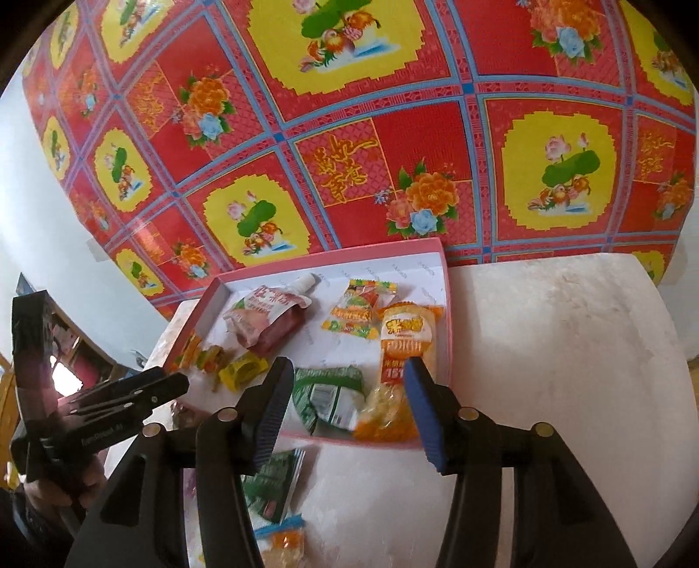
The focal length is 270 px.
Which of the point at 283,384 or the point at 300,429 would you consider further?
the point at 300,429

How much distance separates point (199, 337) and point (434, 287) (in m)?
0.268

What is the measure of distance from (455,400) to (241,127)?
0.240m

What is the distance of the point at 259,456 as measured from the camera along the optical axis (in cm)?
6.5

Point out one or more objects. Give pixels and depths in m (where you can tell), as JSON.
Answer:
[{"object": "long orange cracker pack", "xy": [404, 350]}, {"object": "pink-rimmed white tray", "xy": [444, 300]}, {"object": "green packet", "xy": [275, 481], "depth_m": 0.135}]

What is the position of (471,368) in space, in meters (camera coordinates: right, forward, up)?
(0.086, 0.171, -0.053)

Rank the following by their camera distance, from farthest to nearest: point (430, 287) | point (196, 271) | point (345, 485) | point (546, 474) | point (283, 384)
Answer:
point (196, 271)
point (430, 287)
point (345, 485)
point (283, 384)
point (546, 474)

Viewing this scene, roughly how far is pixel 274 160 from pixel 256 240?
0.100m

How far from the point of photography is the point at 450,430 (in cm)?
6.9

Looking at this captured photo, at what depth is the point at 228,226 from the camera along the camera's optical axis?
0.268 meters

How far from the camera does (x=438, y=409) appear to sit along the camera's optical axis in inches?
3.08

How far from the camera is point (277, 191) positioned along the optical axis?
227 millimetres

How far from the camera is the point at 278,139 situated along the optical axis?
0.618 ft

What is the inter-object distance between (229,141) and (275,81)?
0.231ft

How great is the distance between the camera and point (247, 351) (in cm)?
25.3

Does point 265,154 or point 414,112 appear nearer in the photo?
point 414,112

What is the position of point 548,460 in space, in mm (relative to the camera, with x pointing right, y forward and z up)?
(55, 49, -47)

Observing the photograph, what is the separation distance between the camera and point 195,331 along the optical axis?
28.8cm
